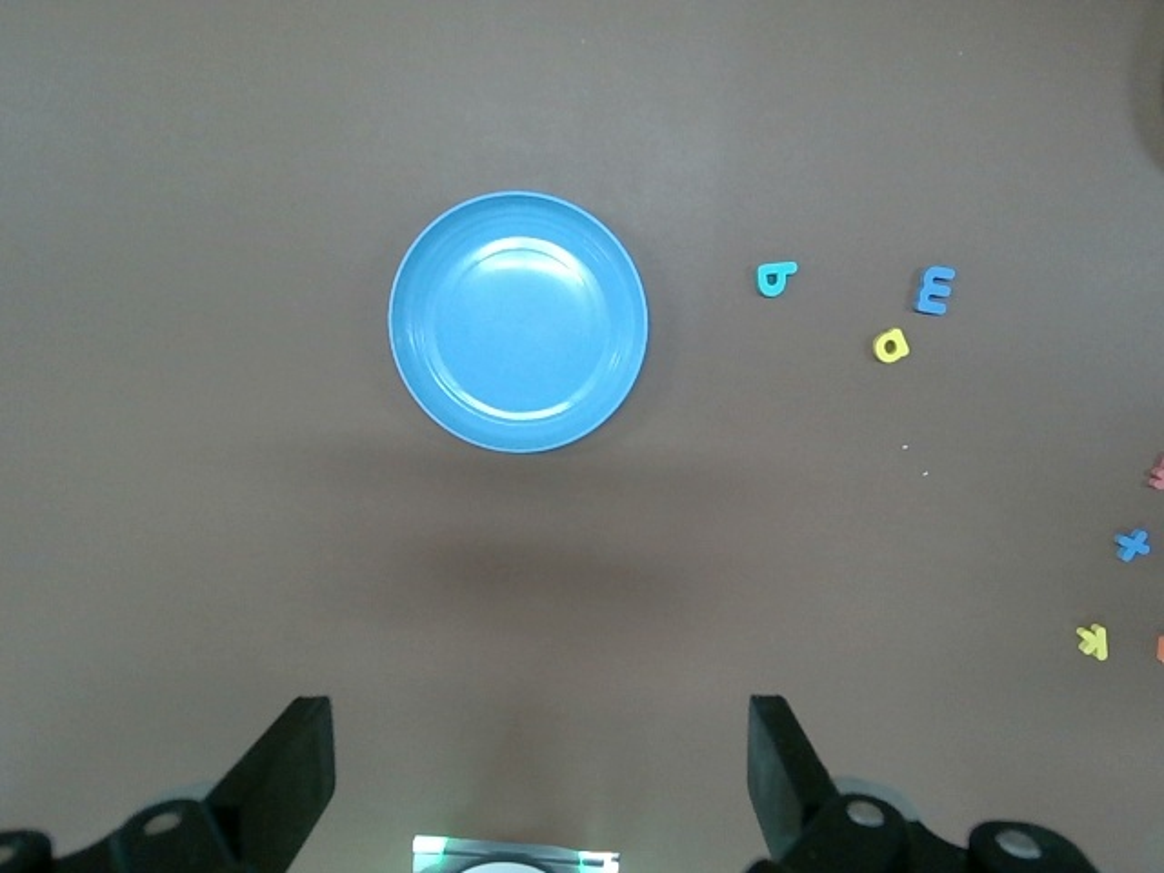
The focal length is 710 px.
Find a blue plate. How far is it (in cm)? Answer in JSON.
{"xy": [519, 301], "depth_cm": 55.2}
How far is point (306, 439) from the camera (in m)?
0.578
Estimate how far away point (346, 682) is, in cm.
62.6
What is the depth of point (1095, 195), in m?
0.553
